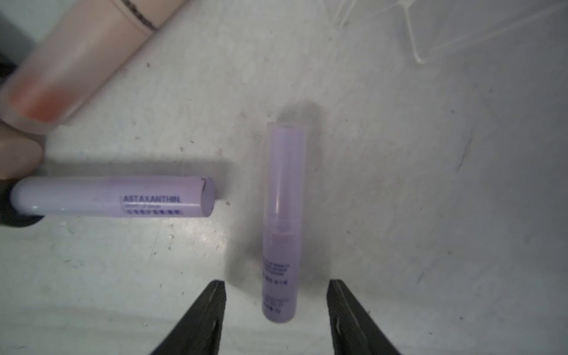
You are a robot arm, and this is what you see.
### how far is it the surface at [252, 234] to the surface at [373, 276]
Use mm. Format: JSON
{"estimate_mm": 65}

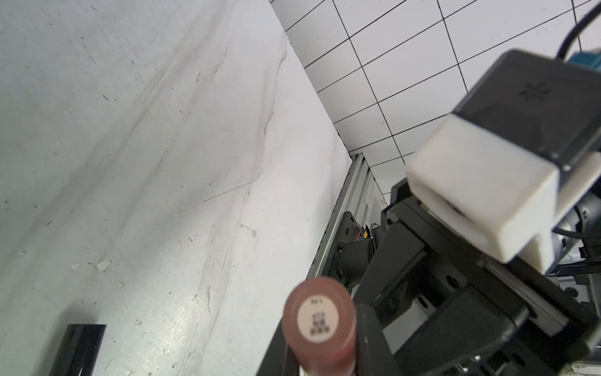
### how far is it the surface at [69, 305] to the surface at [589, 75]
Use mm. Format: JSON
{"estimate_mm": 267}

